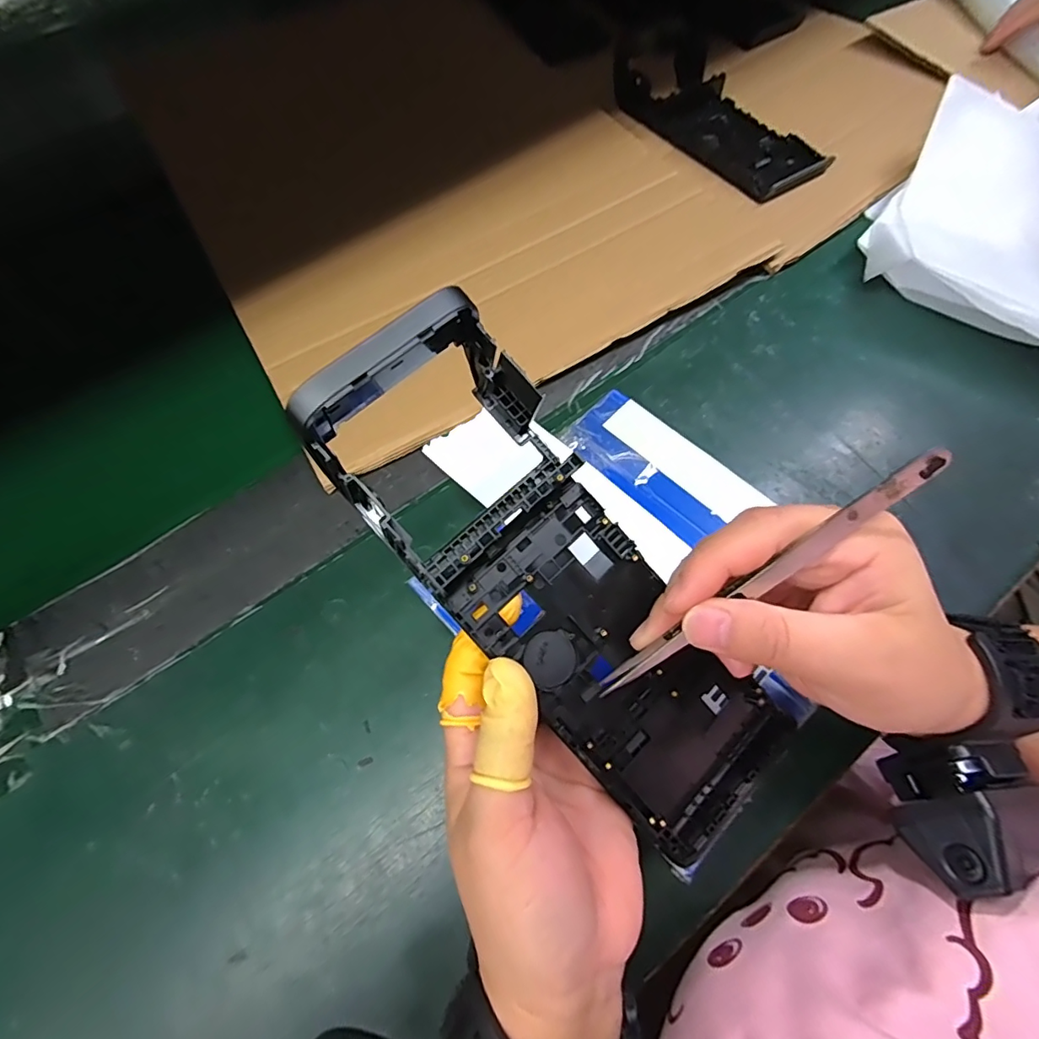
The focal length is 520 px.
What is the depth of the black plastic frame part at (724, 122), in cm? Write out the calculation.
Opposite edges: (620, 33), (785, 193)
Actual size parallel to the image plane ≈ 20.5 cm
Size in pixels = √((785 − 620)² + (193 − 33)²) = 230 px
Depth = focal length × actual size ÷ size in pixels = 520 × 20.5 ÷ 230 = 46.3 cm
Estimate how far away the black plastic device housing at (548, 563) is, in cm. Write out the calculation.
Opposite edges: (362, 341), (730, 822)
Actual size parallel to the image plane ≈ 23.7 cm
Size in pixels = √((730 − 362)² + (822 − 341)²) = 606 px
Depth = focal length × actual size ÷ size in pixels = 520 × 23.7 ÷ 606 = 20.3 cm
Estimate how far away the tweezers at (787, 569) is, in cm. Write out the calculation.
Opposite edges: (599, 695), (948, 452)
Actual size parallel to the image plane ≈ 14.3 cm
Size in pixels = √((948 − 599)² + (695 − 452)²) = 425 px
Depth = focal length × actual size ÷ size in pixels = 520 × 14.3 ÷ 425 = 17.5 cm
